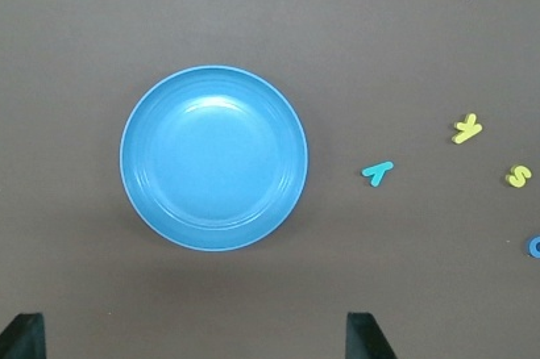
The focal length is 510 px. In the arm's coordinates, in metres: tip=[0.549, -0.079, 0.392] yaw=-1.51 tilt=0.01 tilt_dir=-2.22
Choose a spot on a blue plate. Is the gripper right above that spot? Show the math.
Blue plate: pixel (214, 159)
Going straight down, the gripper lands at: (218, 154)
Gap right in the image: about -0.005 m
Gap up in the image: about -0.006 m
Image right, in the arm's axes = (cos(yaw), sin(yaw)) = (cos(-1.51), sin(-1.51)) = (0.061, -0.998)
Image up, in the arm's axes = (-sin(yaw), cos(yaw)) = (0.998, 0.061)
Move = gap right * image right + gap up * image up = -0.005 * (0.061, -0.998) + (-0.006) * (0.998, 0.061) = (-0.006, 0.005) m
Goal = tip + move = (0.549, -0.079) + (-0.006, 0.005) = (0.543, -0.074) m
Length of the move = sqrt((-0.006)^2 + 0.005^2) = 0.008 m
Lined up (within 0.02 m)? 0.008 < 0.02, so yes
